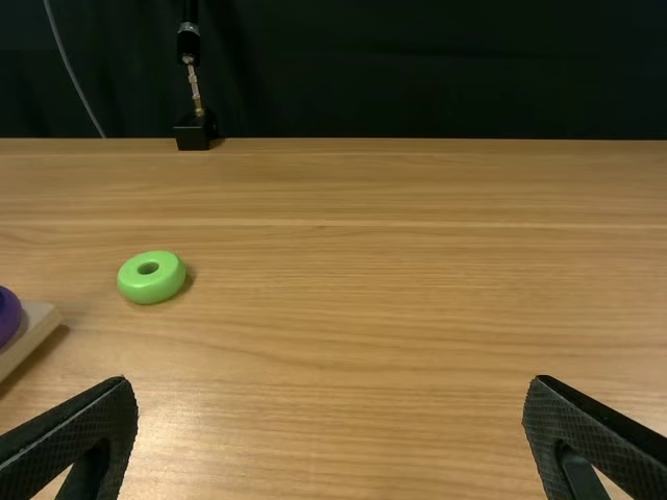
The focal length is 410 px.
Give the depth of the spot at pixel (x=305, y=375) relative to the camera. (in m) 0.270
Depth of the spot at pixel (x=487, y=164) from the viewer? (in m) 0.520
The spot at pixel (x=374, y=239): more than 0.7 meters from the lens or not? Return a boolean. False
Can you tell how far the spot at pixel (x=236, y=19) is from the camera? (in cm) 62.1
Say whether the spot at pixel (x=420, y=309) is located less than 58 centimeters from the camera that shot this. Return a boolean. True
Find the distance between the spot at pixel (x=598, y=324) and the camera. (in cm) 30.1
